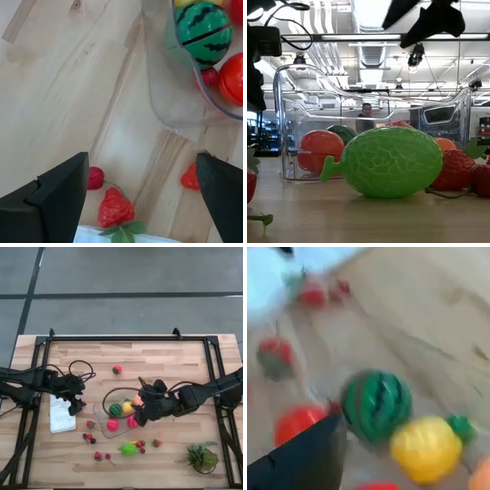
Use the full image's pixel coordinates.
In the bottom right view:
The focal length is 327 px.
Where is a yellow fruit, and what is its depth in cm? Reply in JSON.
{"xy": [426, 448], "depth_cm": 25.2}
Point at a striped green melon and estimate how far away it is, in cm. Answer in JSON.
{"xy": [376, 404], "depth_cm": 26.2}
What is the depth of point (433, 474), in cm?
24.8
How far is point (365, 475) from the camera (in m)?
0.293
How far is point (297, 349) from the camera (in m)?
0.364
